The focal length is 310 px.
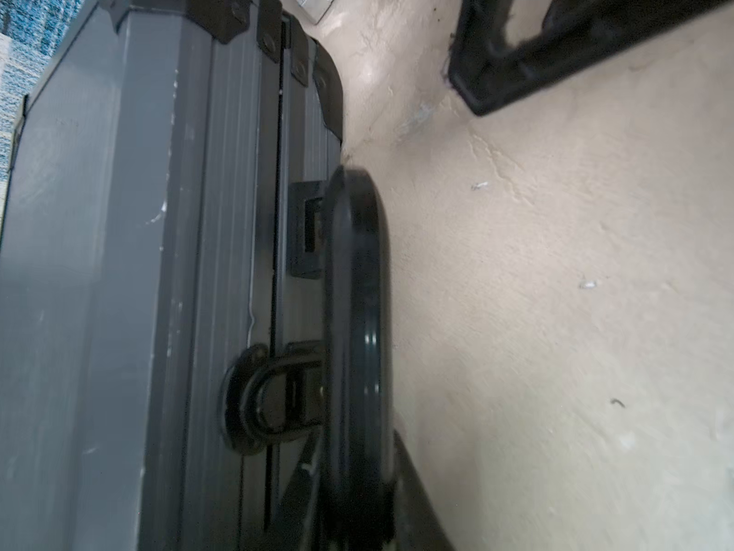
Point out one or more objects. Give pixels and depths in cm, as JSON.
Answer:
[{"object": "black latch", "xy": [308, 228], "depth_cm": 10.9}]

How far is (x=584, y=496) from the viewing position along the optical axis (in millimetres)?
99

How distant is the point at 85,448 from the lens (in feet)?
0.261

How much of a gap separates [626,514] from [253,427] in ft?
0.362

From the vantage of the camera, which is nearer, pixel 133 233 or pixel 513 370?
pixel 133 233

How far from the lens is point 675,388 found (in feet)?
0.295

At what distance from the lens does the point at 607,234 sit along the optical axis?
99 mm

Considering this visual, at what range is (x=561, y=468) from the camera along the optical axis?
0.335ft

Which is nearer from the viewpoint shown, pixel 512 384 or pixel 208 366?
pixel 208 366

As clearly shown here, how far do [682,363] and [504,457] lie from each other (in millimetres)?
58

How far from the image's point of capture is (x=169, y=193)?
81 millimetres

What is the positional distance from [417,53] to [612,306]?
0.122 meters

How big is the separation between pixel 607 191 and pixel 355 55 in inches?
5.05

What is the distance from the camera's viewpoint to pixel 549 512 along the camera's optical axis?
0.338ft

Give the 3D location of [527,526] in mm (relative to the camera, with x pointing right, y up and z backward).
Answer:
(53, -78, -106)

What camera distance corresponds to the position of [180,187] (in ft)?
0.275

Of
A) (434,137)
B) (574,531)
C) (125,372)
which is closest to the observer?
(125,372)

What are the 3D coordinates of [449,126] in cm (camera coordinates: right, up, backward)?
(3.4, 5.8, -12.8)
